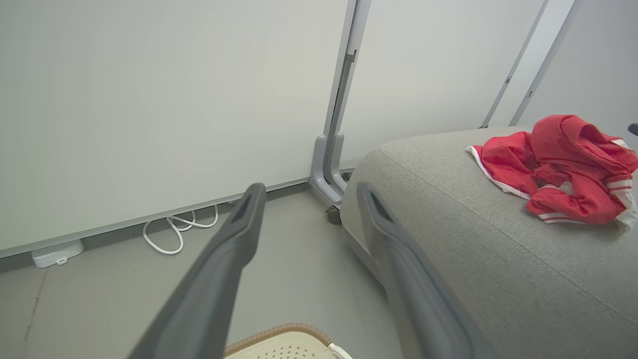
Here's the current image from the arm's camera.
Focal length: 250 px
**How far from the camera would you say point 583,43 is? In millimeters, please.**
Roughly 984 millimeters.

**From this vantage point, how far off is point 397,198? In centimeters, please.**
Depth: 48 centimeters.

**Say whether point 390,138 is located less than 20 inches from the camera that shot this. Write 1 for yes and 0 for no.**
0

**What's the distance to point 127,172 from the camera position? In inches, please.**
Around 21 inches.

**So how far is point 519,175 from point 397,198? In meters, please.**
0.21 meters

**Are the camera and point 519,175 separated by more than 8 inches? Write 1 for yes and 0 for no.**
1

